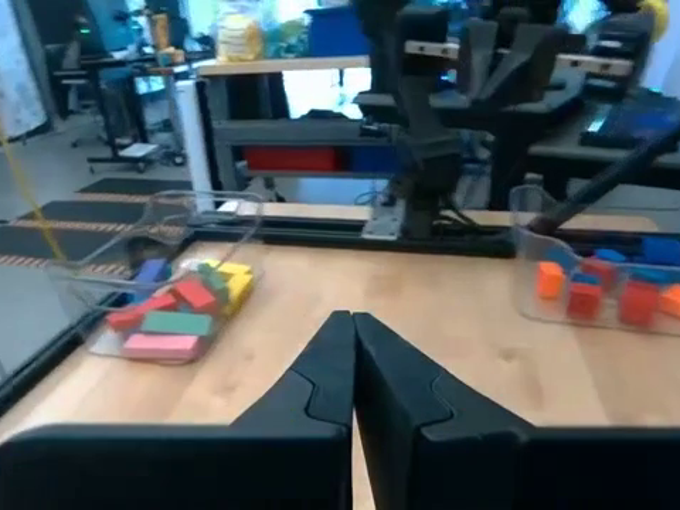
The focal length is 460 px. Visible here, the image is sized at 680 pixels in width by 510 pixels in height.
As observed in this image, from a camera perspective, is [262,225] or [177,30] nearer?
[262,225]

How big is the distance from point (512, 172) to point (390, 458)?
0.992 meters

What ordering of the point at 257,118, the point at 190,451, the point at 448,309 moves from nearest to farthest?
1. the point at 190,451
2. the point at 448,309
3. the point at 257,118

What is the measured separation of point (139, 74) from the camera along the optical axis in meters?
4.158

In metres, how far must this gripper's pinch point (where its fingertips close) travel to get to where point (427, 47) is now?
0.359

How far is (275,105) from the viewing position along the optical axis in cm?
281.6

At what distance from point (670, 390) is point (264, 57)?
8.164ft

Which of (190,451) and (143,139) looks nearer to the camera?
(190,451)

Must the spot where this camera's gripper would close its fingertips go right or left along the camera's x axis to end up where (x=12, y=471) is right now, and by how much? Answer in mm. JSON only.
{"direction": "left", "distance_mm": 29}

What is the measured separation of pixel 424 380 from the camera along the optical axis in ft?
0.236

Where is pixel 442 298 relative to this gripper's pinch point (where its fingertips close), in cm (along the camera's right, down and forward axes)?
(12.2, 3.3, 46.5)

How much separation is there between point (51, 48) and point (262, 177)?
346.4cm

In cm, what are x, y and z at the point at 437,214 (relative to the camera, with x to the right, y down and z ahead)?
(13.9, -5.8, 67.7)

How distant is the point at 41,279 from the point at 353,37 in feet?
7.071

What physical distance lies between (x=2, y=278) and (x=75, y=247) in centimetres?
44.0

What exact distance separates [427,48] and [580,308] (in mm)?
314

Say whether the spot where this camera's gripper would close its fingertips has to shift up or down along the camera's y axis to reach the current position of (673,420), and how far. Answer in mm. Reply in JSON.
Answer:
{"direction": "down", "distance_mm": 118}

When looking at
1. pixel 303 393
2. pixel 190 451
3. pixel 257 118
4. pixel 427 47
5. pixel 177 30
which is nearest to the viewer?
pixel 190 451

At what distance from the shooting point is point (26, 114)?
4739mm

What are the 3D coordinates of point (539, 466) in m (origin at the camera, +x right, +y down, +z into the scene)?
(0.015, 0.016, 0.036)

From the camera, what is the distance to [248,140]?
2.636 m

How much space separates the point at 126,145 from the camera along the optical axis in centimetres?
442.0

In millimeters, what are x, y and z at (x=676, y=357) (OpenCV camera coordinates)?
(328, 100, 465)

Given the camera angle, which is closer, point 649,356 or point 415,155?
point 649,356

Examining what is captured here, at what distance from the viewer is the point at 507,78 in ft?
1.112

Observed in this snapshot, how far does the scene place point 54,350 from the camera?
476mm

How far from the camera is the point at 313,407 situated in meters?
0.063
